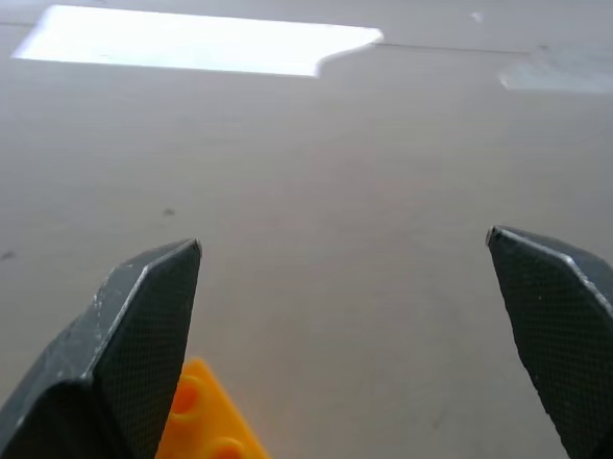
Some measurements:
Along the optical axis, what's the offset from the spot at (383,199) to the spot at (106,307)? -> -10 cm
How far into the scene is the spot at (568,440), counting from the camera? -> 7 cm
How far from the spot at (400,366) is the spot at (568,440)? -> 5 cm
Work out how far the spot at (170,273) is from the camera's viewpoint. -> 8 cm
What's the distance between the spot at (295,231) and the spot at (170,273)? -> 7 cm
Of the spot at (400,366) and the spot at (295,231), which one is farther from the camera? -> the spot at (295,231)
